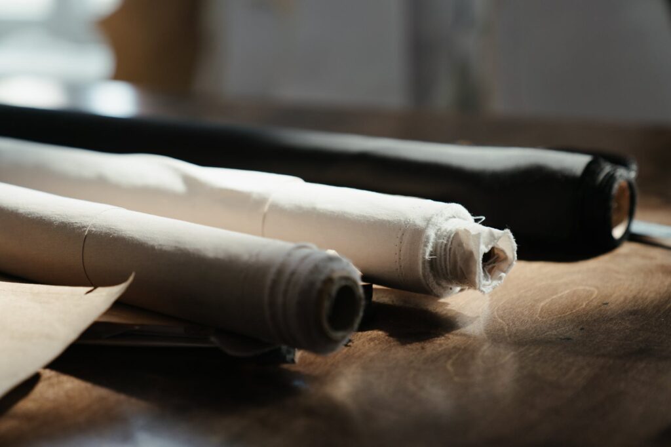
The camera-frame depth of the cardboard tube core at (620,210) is 756 millimetres.
